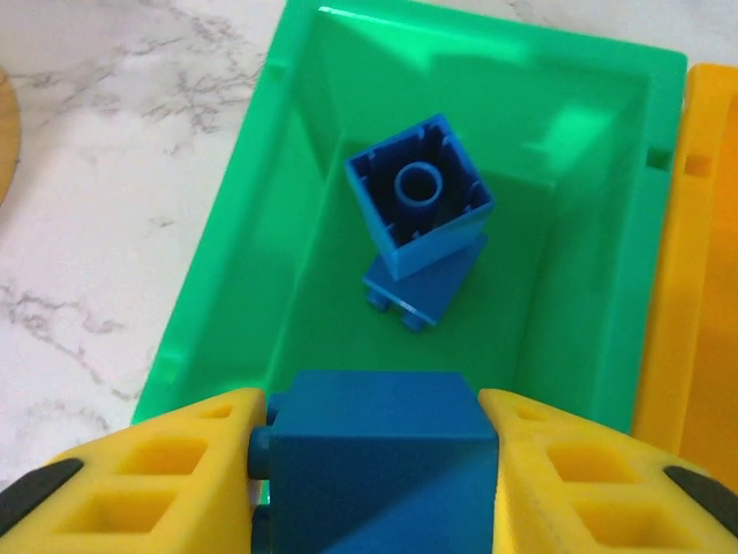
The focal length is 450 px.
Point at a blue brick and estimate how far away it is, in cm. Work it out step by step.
Pixel: (381, 473)
Edge pixels: (250, 462), (497, 462)
Span in the image = 497 - 250 = 247 px
Real span ≈ 4.3 cm
Depth = focal length · real span / span in the image = 450 · 4.3 / 247 = 7.8 cm
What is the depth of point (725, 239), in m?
0.19
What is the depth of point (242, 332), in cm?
14.6
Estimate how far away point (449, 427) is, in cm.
7.6
